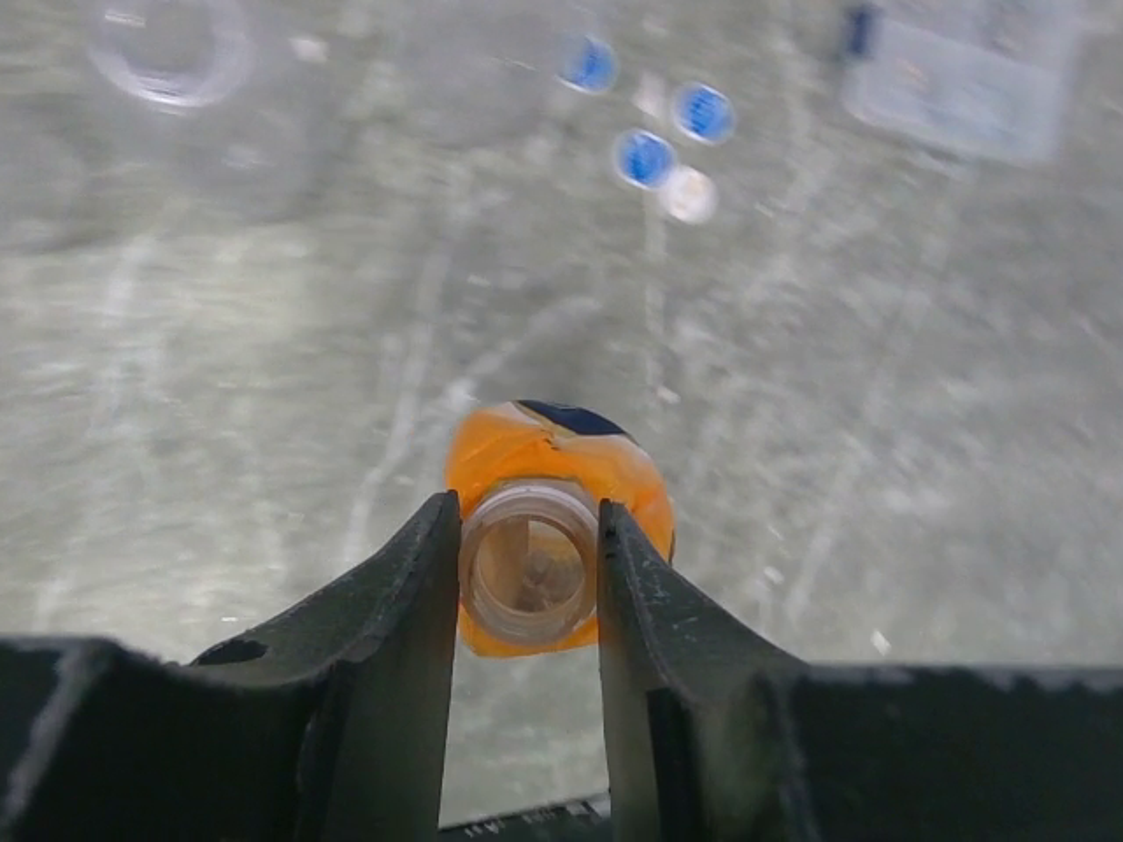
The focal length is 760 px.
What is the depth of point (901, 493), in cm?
50.9
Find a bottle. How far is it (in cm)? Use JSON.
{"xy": [220, 88], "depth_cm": 35.2}
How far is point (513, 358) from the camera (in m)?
0.42
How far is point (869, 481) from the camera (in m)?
0.50
